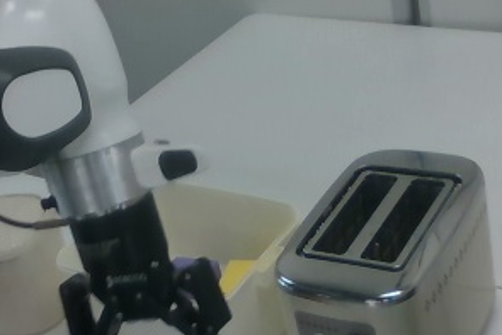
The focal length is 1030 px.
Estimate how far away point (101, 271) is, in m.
0.835
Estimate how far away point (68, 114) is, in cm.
75.6
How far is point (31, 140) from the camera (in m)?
0.732
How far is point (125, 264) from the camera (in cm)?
83.0
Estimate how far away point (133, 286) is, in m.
0.860
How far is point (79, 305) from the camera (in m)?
0.897
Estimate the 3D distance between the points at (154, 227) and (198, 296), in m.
0.067
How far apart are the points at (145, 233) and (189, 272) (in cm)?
4.8
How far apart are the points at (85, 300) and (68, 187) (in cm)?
12.8
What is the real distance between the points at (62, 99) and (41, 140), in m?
0.035
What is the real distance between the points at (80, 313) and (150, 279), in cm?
8.7
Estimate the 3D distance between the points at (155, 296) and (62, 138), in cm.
16.6
